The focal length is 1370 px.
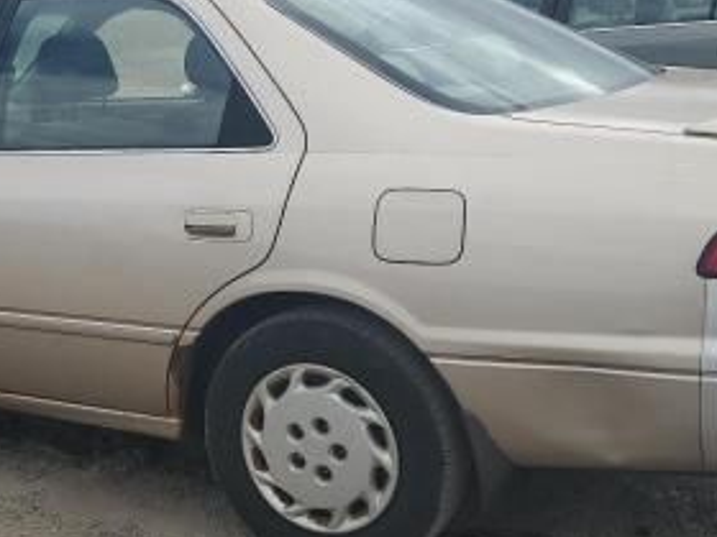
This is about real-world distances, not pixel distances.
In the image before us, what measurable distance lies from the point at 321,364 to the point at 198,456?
3.97ft

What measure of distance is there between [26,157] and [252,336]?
94 cm

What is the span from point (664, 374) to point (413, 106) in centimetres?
89

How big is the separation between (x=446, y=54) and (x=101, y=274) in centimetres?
112

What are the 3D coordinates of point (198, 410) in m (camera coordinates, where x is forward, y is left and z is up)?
(3.74, 0.44, -0.39)

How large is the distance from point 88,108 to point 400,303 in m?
1.21

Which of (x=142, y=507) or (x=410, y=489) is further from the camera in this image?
(x=142, y=507)

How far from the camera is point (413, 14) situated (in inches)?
157

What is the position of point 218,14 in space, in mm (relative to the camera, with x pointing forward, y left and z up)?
(3702, 380, 694)

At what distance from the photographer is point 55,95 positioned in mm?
3974

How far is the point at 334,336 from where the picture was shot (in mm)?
3372

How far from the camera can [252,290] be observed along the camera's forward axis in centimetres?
346

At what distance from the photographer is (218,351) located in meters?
3.64

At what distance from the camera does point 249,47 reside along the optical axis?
11.9 ft

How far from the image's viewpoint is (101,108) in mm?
3899

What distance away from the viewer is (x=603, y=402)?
316cm

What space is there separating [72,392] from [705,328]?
1.78 meters

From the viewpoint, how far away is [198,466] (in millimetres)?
4385

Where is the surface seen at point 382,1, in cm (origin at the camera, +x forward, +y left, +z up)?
(401, -7, 78)

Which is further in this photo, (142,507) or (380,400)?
(142,507)
